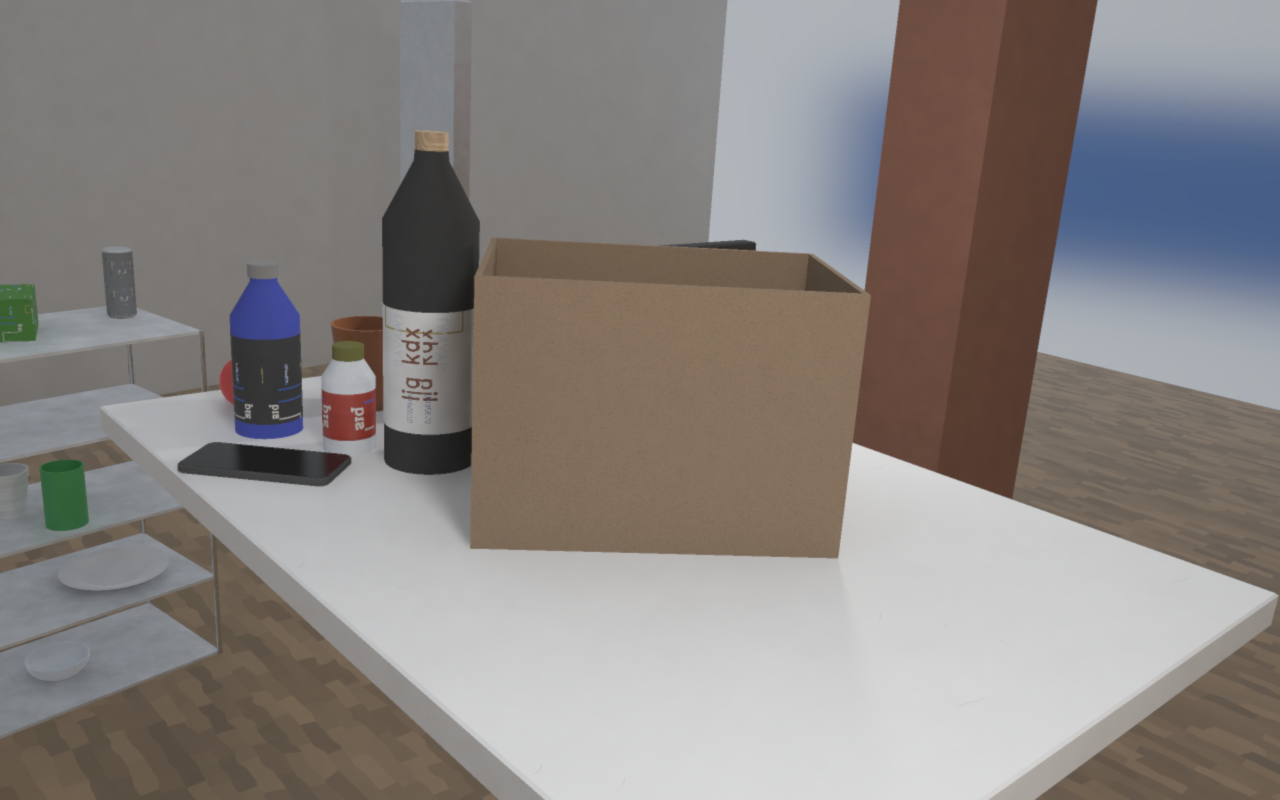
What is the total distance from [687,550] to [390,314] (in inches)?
13.72

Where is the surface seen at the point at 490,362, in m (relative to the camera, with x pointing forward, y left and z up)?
(0.813, 0.113, 0.028)

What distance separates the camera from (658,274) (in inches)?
39.34

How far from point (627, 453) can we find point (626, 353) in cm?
8.1

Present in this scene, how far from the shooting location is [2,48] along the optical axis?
322.8 centimetres

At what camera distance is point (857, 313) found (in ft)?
2.69

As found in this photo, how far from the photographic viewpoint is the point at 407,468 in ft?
3.30

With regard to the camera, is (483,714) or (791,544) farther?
(791,544)

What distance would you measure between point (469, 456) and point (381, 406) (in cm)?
19.9

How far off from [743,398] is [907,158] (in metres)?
1.34

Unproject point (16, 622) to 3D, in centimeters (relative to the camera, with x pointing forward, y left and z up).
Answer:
(195.6, 113.9, -40.6)

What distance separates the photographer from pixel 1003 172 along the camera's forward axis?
77.25 inches

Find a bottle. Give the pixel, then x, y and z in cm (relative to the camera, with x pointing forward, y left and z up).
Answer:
(429, 315), at (96.1, 18.9, 7.6)

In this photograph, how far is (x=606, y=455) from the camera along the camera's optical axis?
2.758 feet

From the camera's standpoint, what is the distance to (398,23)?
14.102 feet

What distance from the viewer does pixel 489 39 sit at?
468.0 cm

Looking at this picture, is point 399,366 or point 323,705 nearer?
point 399,366

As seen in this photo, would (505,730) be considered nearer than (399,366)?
Yes
